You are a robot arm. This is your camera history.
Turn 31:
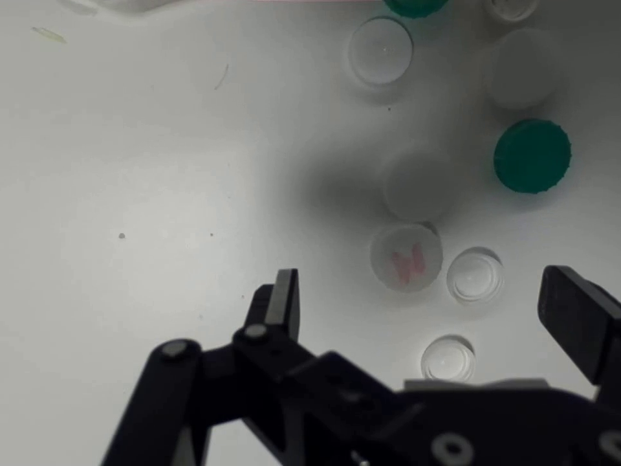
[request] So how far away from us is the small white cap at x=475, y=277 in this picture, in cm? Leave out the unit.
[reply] 25.2
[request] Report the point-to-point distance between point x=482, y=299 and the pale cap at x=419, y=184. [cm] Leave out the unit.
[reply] 8.0
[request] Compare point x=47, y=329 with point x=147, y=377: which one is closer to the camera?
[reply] point x=147, y=377
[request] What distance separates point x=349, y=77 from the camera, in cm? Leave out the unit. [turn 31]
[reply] 22.5
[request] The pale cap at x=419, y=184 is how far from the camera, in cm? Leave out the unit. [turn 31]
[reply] 23.8
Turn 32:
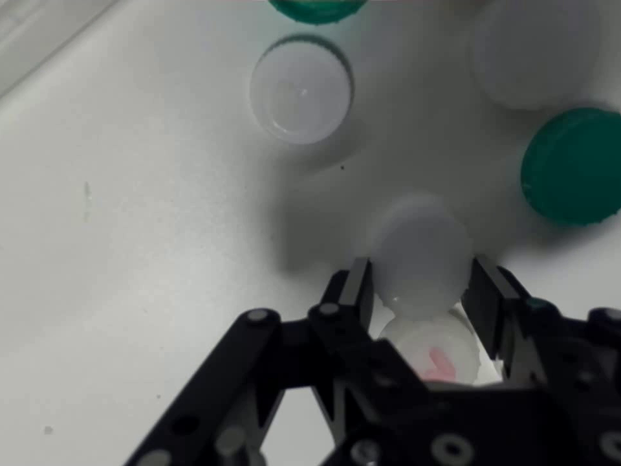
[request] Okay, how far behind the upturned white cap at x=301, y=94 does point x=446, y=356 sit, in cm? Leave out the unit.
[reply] 2.8
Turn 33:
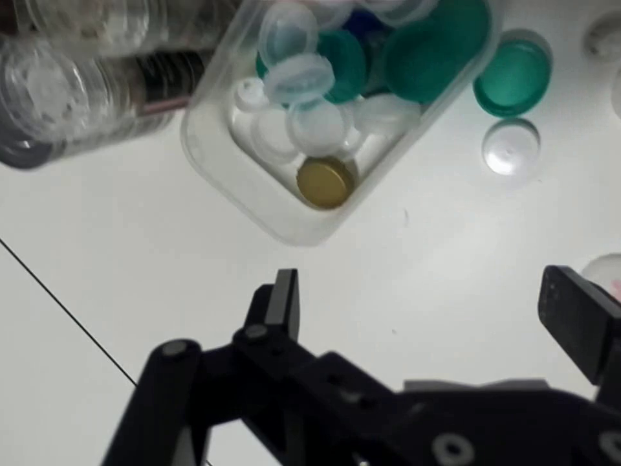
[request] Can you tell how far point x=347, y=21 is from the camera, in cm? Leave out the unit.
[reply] 24.6
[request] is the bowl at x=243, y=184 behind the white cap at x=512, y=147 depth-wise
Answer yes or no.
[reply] Yes.
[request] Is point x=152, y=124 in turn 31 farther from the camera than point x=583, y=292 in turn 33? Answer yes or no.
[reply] Yes.
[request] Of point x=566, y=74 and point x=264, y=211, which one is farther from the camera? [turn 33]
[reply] point x=264, y=211
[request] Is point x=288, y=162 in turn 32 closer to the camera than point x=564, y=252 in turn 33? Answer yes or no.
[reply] Yes.
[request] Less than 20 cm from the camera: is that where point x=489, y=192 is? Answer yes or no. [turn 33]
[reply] No.
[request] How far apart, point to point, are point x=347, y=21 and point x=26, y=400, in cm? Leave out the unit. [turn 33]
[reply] 60.5
